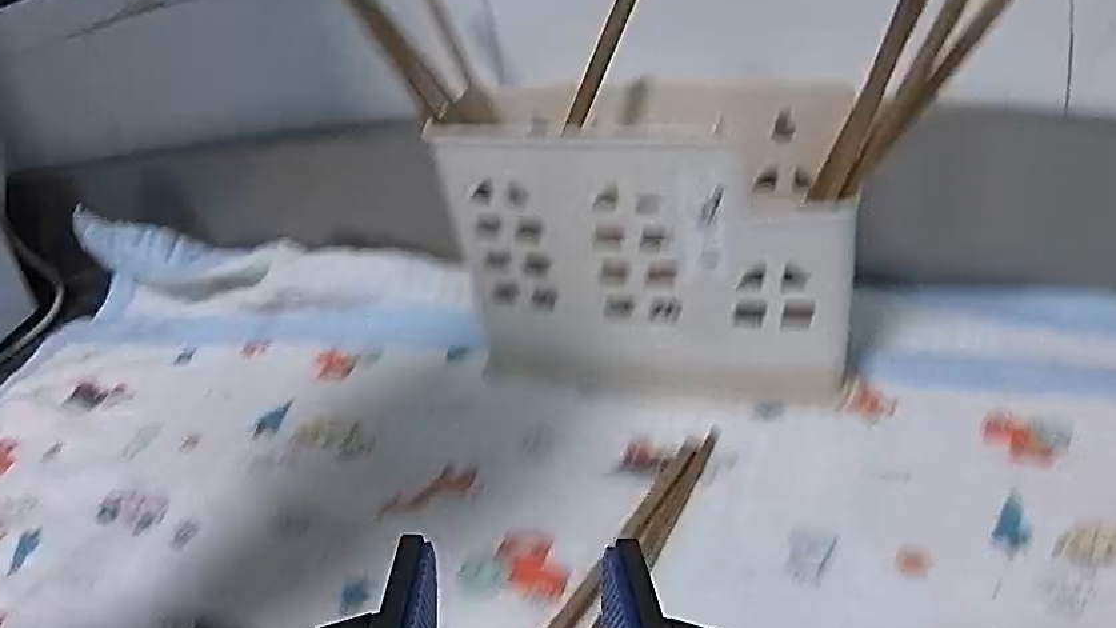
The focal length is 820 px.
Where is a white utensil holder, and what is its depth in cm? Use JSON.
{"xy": [648, 247], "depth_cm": 35.3}
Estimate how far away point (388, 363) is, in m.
0.47
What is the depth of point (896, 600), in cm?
27.5
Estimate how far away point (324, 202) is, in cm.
52.4
